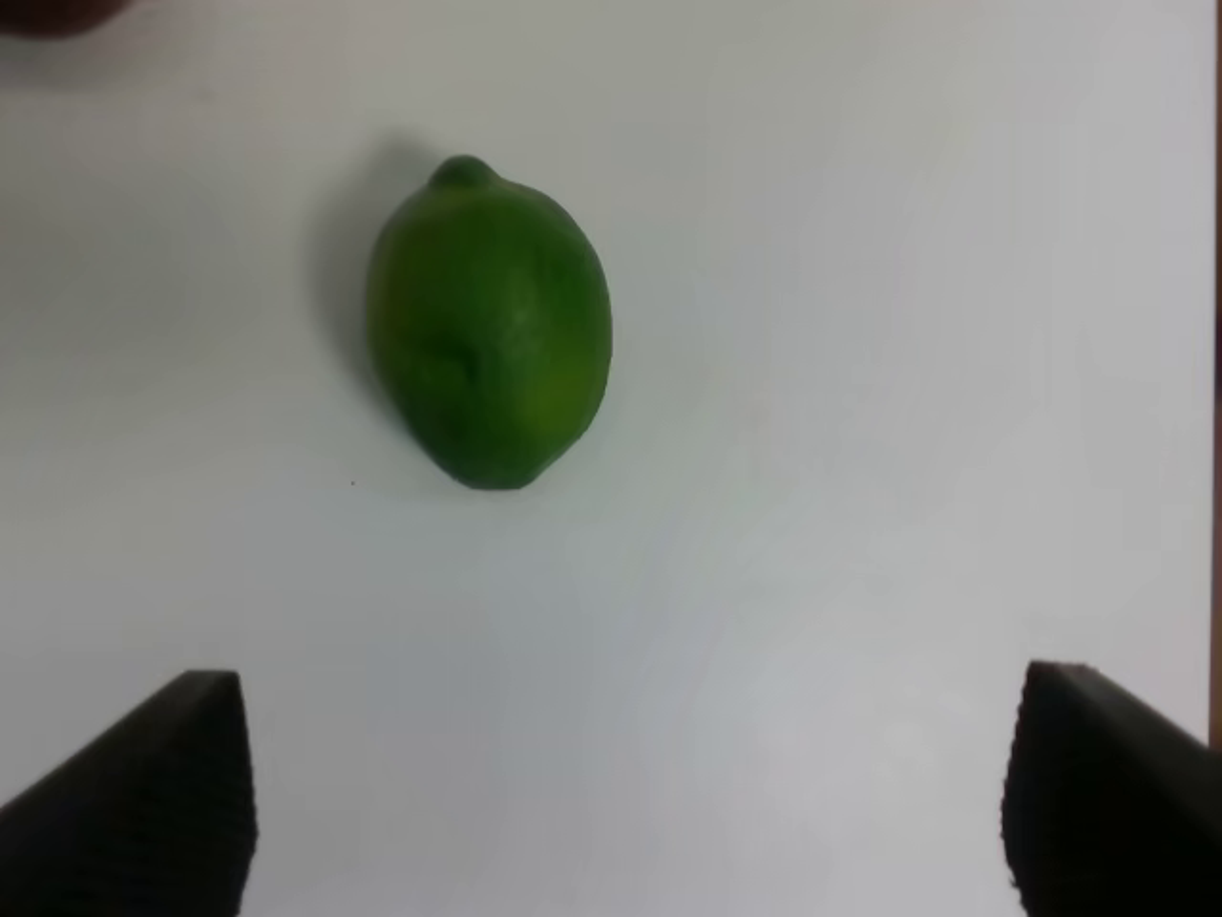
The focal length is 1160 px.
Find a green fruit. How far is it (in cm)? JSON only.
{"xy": [489, 304], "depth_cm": 28.6}
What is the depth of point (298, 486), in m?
0.341
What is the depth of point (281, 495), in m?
0.340
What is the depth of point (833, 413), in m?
0.368
